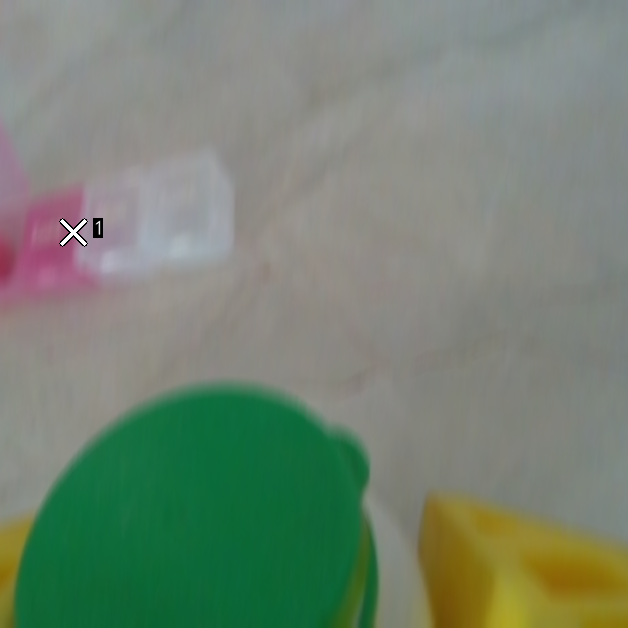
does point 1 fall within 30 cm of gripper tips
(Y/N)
Y.
